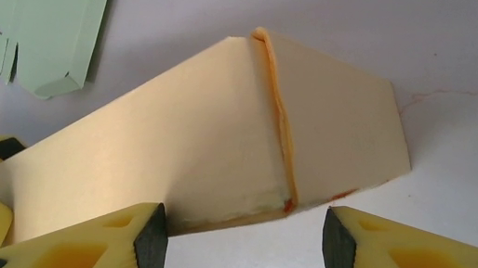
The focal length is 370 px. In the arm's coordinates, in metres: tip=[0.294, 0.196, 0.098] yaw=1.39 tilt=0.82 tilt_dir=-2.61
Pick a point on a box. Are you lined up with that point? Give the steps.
Box: pixel (179, 139)
Spot straight below the gripper: (247, 223)
Gap right in the image ≈ -0.012 m
Gap up in the image ≈ 0.021 m
Image right, in the arm's axes = (cos(yaw), sin(yaw)) = (cos(1.39), sin(1.39)) = (0.180, 0.984)
Image up, in the arm's axes = (-sin(yaw), cos(yaw)) = (-0.984, 0.180)
Move = gap right · image right + gap up · image up = -0.012 · (0.180, 0.984) + 0.021 · (-0.984, 0.180) = (-0.023, -0.008) m
New position = tip + move = (0.294, 0.196) + (-0.023, -0.008) = (0.271, 0.188) m
Distance to move = √((-0.023)² + (-0.008)²) = 0.024 m
Lined up (within 0.02 m)? 0.024 ≥ 0.02, so no
